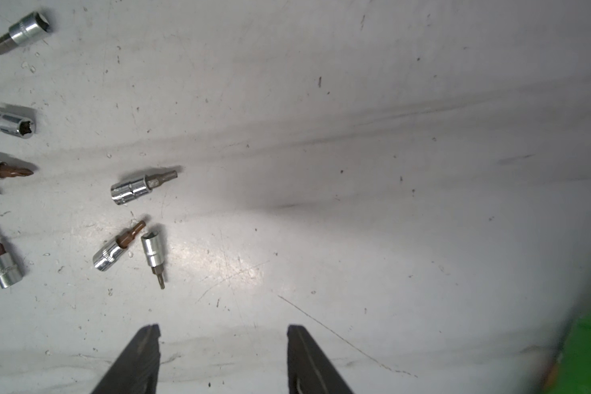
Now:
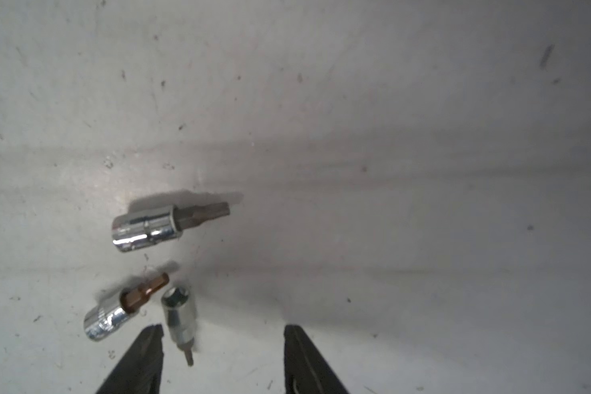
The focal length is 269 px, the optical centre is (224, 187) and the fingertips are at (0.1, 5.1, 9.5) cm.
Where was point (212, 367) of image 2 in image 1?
[178, 293]
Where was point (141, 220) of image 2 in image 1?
[127, 184]
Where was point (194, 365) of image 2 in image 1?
[166, 290]
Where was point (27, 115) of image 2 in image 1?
[63, 131]
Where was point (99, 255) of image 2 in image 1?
[102, 215]
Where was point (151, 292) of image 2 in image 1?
[135, 234]
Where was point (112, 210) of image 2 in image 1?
[111, 183]
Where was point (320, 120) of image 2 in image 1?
[220, 121]
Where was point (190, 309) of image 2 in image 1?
[159, 243]
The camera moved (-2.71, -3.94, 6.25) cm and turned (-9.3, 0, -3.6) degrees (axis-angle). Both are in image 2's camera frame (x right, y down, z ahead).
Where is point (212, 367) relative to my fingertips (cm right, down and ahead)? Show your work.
In image 1: (178, 293)
Lens distortion: small
With the camera's turn undone = (178, 293) rotated by (9.3, 0, 3.6) degrees = (175, 242)
Shift in y = 242 - 367 = -125 px
Pixels from centre = 242 - 187 = 55 px
Depth = (focal length · move down - pixels from centre · move ahead) / shift = (269 · (-3.94) - 55 · 6.25) / (-125) = (-1059.86 - 343.75) / (-125) = -1403.61 / (-125) = 11.2 cm
Right of the camera ≈ -0.5 cm
Down from the camera ≈ 7.0 cm
Offset = (right, down, depth) - fingertips = (-0.5, 7.0, 11.2) - (0.1, 5.1, 9.5) = (-0.6, 1.9, 1.7) cm
Would the fingertips close on that exact spot? no
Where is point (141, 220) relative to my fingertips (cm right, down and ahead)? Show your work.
In image 1: (127, 184)
Lens distortion: small
With the camera's turn undone = (127, 184) rotated by (9.3, 0, 3.6) degrees = (127, 134)
Shift in y = 134 - 220 = -86 px
Pixels from centre = 134 - 187 = -53 px
Depth = (focal length · move down - pixels from centre · move ahead) / shift = (269 · (-3.94) - (-53) · 6.25) / (-86) = (-1059.86 - (-331.25)) / (-86) = -728.61 / (-86) = 8.5 cm
Right of the camera = (x - centre x) · depth / focal length = (141 - 224) · 8.5 / 269 = -2.6 cm
Down from the camera = (y - centre y) · depth / focal length = (220 - 187) · 8.5 / 269 = 1.0 cm
Offset = (right, down, depth) - fingertips = (-2.6, 1.0, 8.5) - (0.1, 5.1, 9.5) = (-2.7, -4.1, -1.0) cm
Would the fingertips close on that exact spot? no
